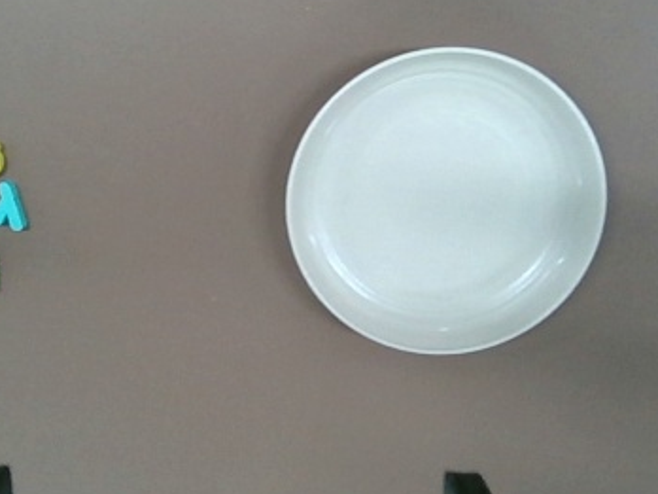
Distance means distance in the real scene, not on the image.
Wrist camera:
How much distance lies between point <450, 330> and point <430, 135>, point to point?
Just about 13.2 centimetres.

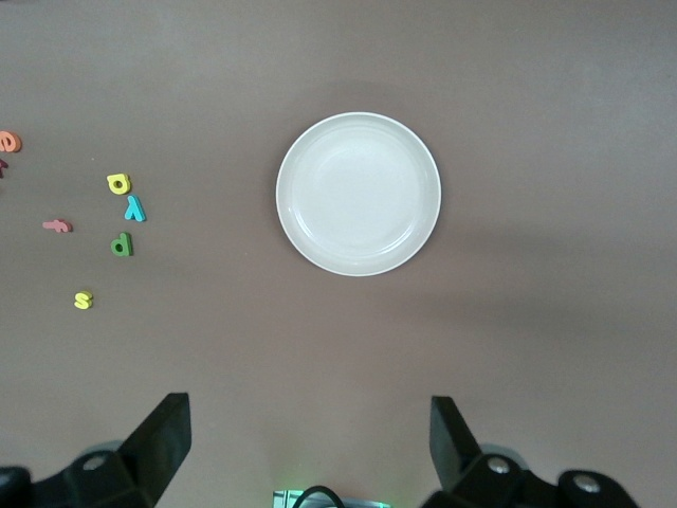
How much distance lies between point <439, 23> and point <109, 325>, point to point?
Just about 59.6 centimetres.

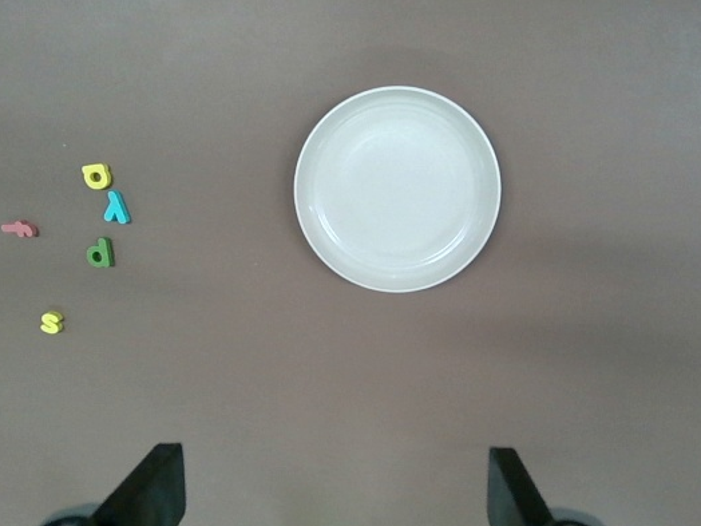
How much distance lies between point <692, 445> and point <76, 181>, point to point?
Just about 74.2 centimetres.

